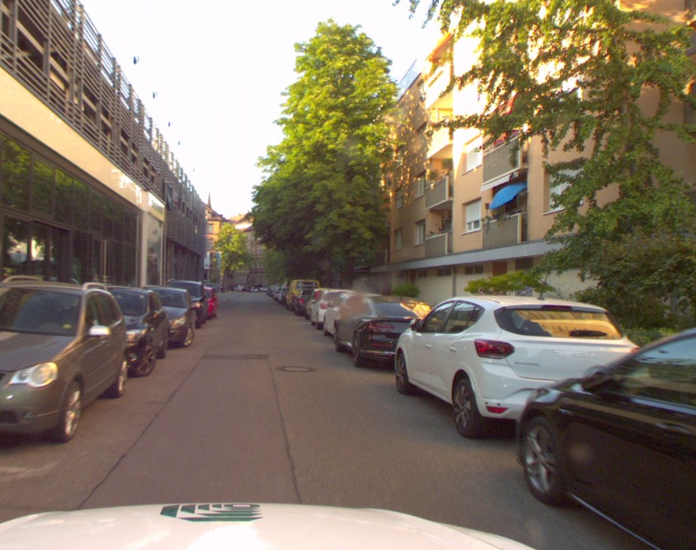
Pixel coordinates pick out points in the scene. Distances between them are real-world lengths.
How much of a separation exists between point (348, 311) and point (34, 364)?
9.89 meters

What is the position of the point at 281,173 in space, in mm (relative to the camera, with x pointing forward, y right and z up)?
(40132, -4678, 6651)

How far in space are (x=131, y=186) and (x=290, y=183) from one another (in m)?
11.8

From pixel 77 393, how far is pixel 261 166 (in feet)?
118

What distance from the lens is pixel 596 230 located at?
1392 cm

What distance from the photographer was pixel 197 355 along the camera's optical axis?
13.4 metres

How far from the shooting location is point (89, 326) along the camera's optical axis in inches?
255

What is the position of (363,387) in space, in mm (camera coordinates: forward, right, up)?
(9883, 133, -1738)

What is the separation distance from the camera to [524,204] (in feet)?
88.3

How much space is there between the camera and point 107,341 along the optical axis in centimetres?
681

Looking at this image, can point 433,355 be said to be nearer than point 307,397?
Yes

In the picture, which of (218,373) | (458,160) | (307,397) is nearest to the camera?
(307,397)

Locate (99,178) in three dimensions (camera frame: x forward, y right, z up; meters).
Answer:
(19.12, -8.38, 3.23)

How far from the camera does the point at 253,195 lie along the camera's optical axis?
41.8 m

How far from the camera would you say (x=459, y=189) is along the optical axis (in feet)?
101

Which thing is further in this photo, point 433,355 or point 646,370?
point 433,355

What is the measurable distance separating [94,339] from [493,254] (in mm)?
20124

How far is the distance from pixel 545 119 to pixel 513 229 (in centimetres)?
883

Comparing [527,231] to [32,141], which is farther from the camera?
[527,231]

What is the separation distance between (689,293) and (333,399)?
6.04m

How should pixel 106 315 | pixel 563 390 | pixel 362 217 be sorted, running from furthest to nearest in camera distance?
pixel 362 217 > pixel 106 315 > pixel 563 390

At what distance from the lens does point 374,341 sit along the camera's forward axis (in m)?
11.6

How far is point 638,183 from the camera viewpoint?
18.2 m
